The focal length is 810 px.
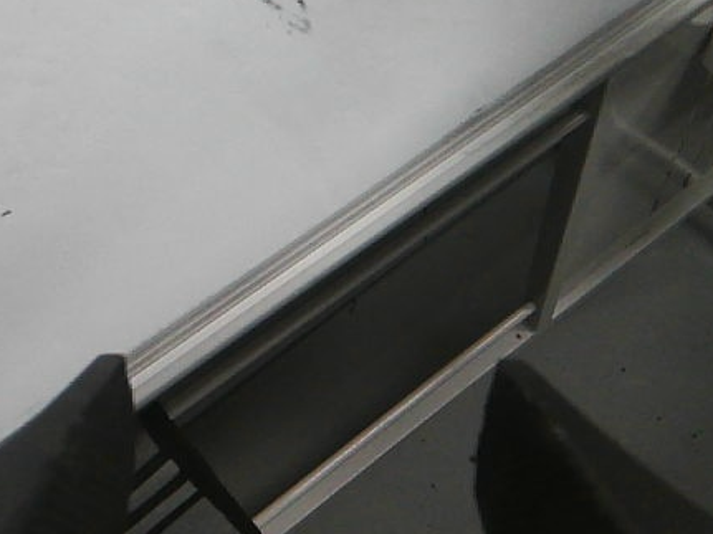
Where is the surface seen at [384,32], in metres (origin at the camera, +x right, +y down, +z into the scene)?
(0.011, -0.087, 0.297)

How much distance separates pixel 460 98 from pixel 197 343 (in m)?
0.14

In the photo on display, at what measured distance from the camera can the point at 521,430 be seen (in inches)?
3.95

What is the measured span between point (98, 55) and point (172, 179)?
0.05 meters

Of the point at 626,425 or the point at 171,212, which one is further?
the point at 626,425

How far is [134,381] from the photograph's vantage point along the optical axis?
29.3 cm

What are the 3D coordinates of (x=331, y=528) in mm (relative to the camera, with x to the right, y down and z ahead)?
(-34, 341, 1120)

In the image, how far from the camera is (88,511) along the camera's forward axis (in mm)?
94

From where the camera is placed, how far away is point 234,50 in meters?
0.27

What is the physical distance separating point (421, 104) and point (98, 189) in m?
0.13

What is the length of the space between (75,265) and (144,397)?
0.06 m

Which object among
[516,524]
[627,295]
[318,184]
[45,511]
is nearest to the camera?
[45,511]

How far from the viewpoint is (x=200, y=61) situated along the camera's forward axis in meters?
0.27

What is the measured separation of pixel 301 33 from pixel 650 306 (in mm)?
1068

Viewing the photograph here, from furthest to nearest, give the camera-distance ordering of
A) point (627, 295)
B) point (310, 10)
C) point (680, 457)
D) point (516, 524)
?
1. point (627, 295)
2. point (680, 457)
3. point (310, 10)
4. point (516, 524)

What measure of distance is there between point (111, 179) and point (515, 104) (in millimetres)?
168

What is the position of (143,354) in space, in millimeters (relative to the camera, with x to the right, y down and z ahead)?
(-77, 31, 294)

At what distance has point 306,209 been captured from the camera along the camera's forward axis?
0.31 m

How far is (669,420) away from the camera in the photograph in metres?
1.16

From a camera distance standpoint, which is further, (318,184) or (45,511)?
(318,184)

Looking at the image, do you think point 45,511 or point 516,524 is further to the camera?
point 516,524

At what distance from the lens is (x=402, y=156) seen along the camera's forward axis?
0.32m

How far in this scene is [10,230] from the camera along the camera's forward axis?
255 millimetres
